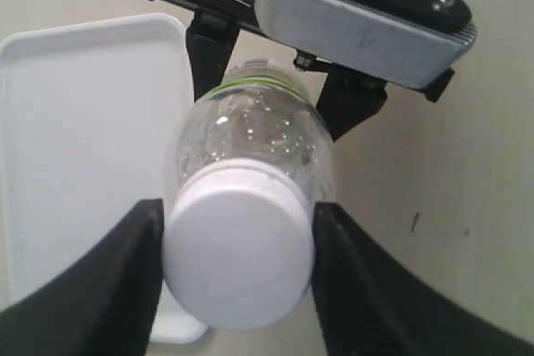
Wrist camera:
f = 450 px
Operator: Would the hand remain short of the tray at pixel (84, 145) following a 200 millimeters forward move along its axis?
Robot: yep
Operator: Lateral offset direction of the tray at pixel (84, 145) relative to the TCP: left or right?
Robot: left
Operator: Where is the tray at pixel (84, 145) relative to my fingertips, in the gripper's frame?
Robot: left by 137 millimeters, down by 95 millimeters, forward by 266 millimeters
